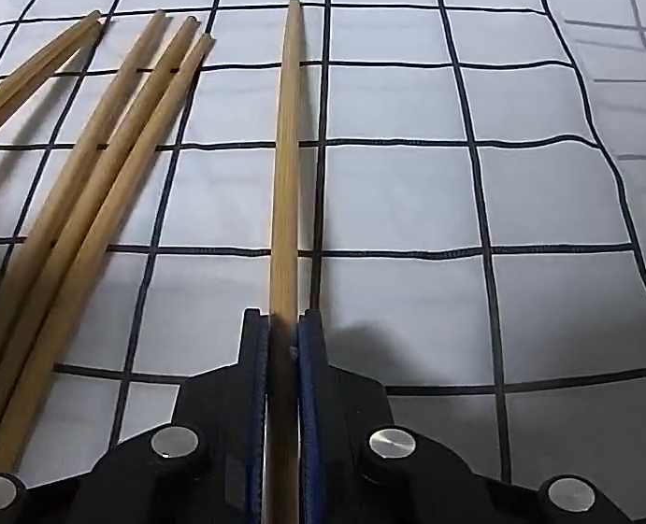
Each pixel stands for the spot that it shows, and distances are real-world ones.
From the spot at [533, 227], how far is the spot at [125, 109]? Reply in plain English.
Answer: The direct distance between the spot at [533, 227] and the spot at [125, 109] works out to 14.1 centimetres.
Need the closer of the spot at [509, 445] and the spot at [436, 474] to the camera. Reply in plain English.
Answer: The nearer to the camera, of the spot at [509, 445] and the spot at [436, 474], is the spot at [436, 474].
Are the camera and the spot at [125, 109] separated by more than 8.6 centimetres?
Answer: yes
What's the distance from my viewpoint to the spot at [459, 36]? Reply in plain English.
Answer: The photo places the spot at [459, 36] at a depth of 20.6 centimetres.
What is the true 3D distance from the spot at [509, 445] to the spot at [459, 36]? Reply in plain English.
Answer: Measured in 3D, the distance from the spot at [509, 445] to the spot at [459, 36] is 15.1 centimetres.
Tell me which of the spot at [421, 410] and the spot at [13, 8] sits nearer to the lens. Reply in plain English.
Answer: Between the spot at [13, 8] and the spot at [421, 410], the nearer to the camera turns out to be the spot at [421, 410].
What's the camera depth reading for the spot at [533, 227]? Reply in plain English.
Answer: The distance from the camera to the spot at [533, 227] is 16.0 centimetres.
